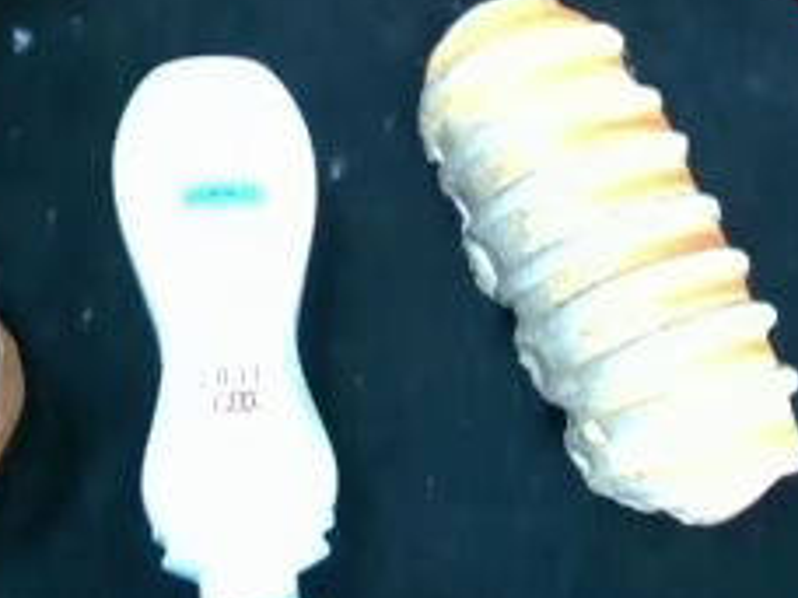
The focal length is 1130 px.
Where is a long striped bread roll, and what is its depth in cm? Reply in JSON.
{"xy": [600, 250], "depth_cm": 27.3}
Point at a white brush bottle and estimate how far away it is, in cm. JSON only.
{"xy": [211, 141], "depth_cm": 26.5}
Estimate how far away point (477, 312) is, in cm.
29.9
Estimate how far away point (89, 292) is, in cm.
28.3
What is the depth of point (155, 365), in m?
0.279
